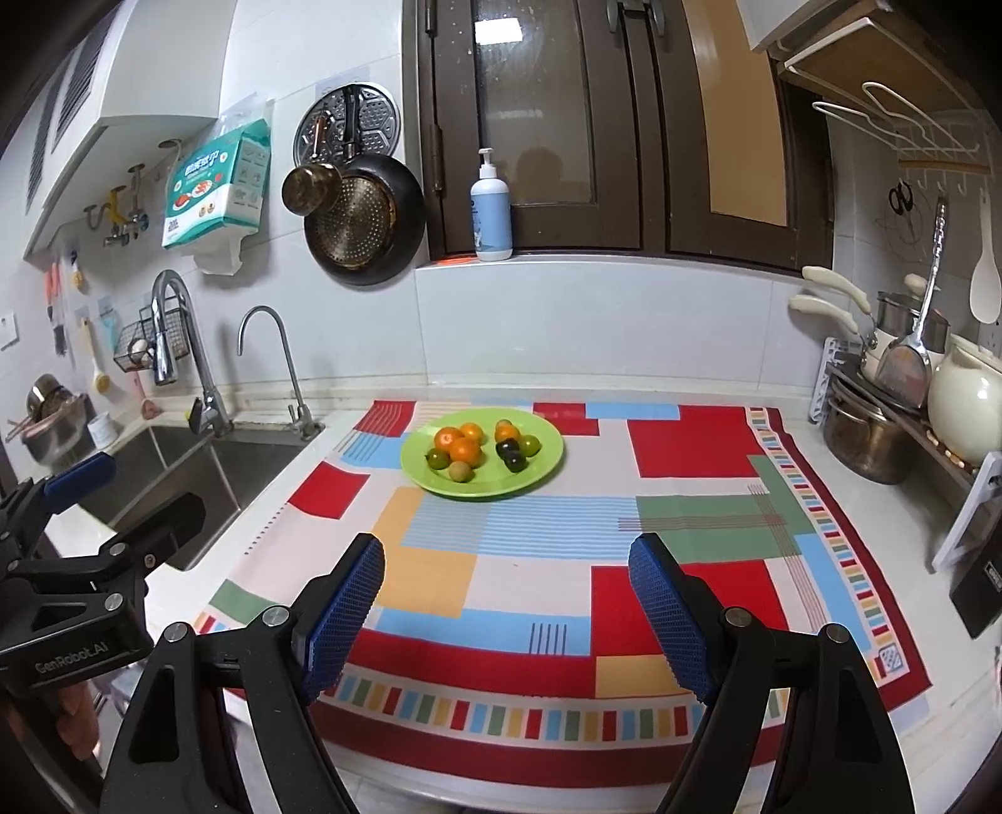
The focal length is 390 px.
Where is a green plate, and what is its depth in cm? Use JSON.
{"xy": [492, 479], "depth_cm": 47.4}
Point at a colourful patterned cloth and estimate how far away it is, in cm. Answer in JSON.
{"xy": [506, 657], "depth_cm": 26.8}
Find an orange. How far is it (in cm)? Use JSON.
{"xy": [443, 439], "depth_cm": 51.0}
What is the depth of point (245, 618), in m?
0.282
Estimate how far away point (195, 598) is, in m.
0.293
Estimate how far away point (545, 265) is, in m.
0.541
